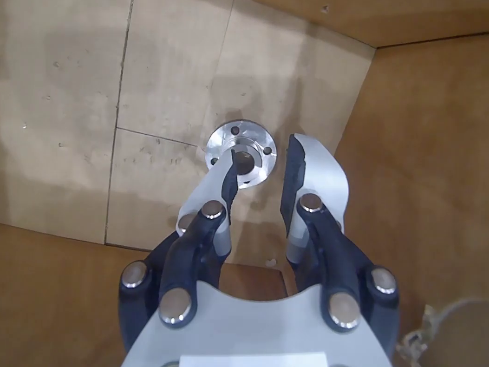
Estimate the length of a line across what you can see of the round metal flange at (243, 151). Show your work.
Physical span ≈ 5.5 cm
Edge pixels: (212, 133), (273, 169)
Apparent span = √((273 - 212)² + (169 - 133)²) = 71 px
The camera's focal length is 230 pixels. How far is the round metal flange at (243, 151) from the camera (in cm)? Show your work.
Distance = focal length · physical span / apparent span = 230 · 5.5 / 71 = 17.8 cm
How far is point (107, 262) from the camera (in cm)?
18.0
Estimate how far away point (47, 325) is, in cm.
12.3
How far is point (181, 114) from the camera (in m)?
0.16
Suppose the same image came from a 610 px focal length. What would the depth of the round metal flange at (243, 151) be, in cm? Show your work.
Distance = focal length · physical span / apparent span = 610 · 5.5 / 71 = 47.3 cm
